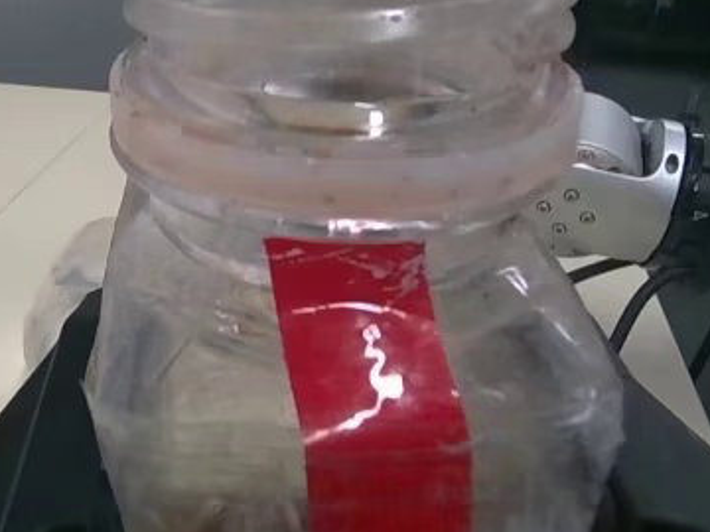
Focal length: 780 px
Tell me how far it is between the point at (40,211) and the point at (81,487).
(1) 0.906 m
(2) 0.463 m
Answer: 2
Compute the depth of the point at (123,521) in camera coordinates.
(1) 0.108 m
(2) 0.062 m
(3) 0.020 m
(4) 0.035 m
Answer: 2
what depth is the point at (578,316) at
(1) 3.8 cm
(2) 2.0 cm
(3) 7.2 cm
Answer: 3
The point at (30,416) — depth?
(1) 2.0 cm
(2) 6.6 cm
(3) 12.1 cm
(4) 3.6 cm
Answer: 2
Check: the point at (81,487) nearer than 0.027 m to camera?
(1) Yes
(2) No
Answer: 2
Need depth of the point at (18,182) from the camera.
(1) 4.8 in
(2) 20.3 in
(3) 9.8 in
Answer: 2
